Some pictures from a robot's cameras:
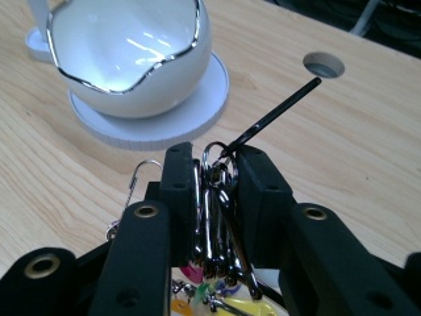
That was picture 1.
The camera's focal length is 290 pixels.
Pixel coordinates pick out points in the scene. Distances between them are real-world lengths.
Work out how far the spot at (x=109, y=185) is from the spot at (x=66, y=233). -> 0.052 metres
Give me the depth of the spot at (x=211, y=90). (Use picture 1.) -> 0.299 metres
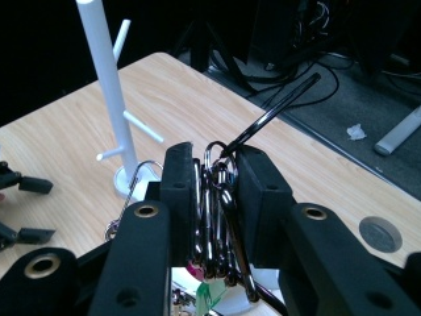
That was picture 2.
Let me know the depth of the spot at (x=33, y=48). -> 1.084 metres
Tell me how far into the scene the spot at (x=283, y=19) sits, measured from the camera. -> 1.429 metres
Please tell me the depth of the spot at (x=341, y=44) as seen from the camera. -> 1.793 metres
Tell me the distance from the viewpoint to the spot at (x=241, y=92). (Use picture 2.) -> 1.547 metres
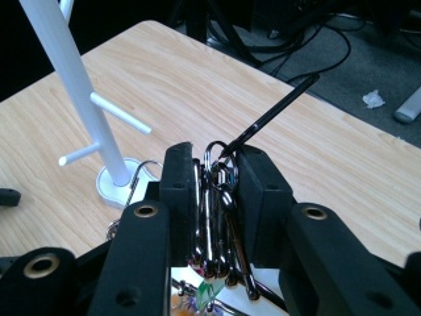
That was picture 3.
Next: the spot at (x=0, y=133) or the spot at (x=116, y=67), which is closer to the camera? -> the spot at (x=0, y=133)
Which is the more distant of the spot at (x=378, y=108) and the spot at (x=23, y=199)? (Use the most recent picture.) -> the spot at (x=378, y=108)
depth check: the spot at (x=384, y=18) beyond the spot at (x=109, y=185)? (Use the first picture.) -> yes
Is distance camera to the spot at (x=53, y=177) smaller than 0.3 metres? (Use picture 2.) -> no
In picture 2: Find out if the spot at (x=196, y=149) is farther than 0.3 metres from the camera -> yes
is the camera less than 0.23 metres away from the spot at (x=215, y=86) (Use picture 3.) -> no
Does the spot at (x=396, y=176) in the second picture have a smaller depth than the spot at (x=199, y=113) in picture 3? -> no
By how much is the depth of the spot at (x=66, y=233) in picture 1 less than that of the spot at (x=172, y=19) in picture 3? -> 1.136 metres
